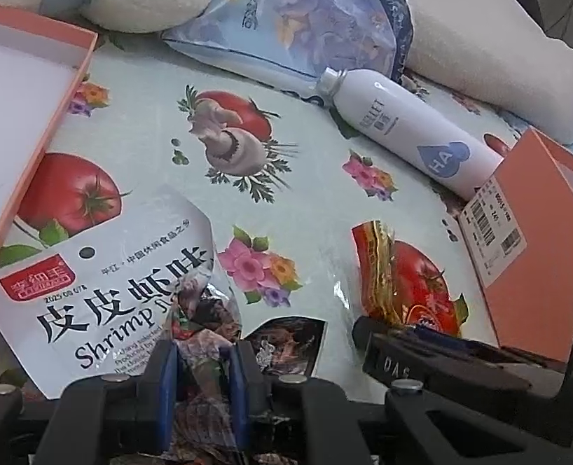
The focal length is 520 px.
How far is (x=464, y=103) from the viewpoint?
2.364 feet

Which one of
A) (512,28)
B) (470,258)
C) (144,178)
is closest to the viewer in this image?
(144,178)

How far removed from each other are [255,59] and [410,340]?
306 mm

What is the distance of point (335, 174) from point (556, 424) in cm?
29.7

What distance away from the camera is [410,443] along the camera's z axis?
0.275 feet

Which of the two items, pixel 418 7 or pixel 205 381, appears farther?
pixel 418 7

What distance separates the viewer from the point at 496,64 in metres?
0.724

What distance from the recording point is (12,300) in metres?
0.186

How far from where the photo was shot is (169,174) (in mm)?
337

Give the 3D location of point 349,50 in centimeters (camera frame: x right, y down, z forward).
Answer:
(6.6, -17.7, 49.2)

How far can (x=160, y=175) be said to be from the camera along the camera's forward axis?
33.1 centimetres

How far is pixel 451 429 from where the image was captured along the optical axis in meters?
0.090

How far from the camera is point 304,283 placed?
32.7 centimetres

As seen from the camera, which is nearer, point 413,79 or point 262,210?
point 262,210

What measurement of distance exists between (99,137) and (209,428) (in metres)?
0.244

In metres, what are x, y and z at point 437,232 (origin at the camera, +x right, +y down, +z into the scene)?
(0.134, 0.000, 0.451)

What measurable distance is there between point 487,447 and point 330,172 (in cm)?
35.4

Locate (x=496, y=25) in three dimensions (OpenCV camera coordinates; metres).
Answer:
(0.373, -0.350, 0.806)

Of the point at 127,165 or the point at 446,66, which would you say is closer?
the point at 127,165

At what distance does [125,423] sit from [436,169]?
1.455 ft

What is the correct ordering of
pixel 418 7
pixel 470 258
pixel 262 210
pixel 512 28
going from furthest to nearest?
pixel 512 28, pixel 418 7, pixel 470 258, pixel 262 210

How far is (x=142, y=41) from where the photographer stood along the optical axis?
1.400 ft

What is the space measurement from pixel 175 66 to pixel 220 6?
6.9cm
